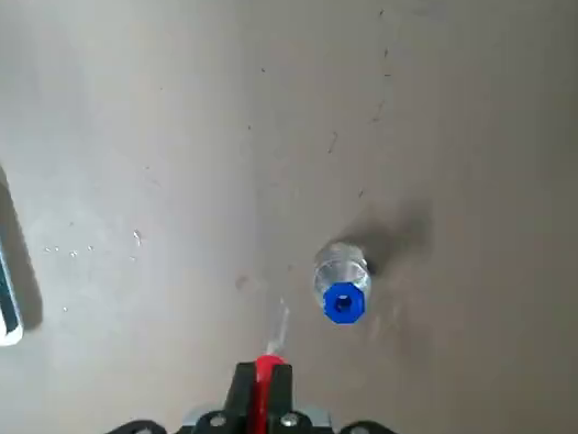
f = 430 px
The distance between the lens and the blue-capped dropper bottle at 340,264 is 39.6cm.
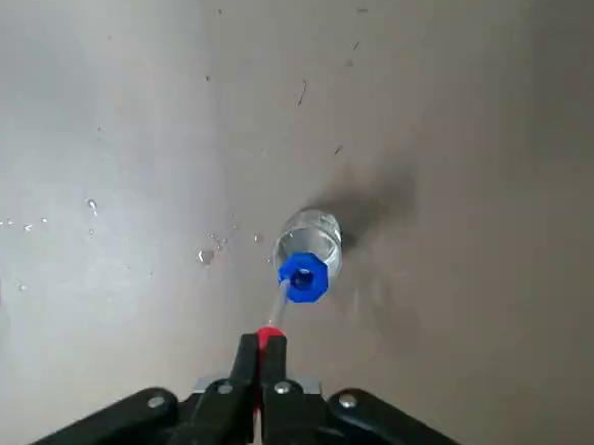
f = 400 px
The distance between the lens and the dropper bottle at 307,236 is 31.4cm.
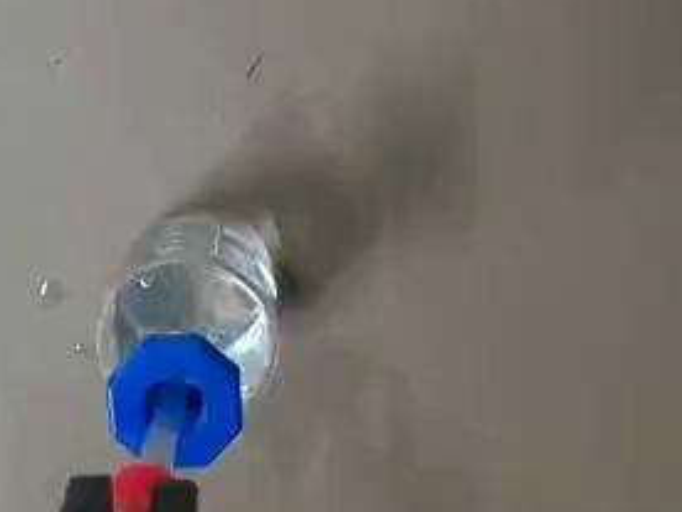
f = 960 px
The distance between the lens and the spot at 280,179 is 34.0cm.
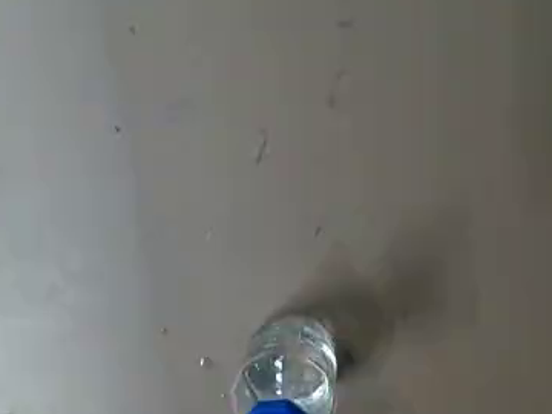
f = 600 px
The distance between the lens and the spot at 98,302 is 37.0cm.
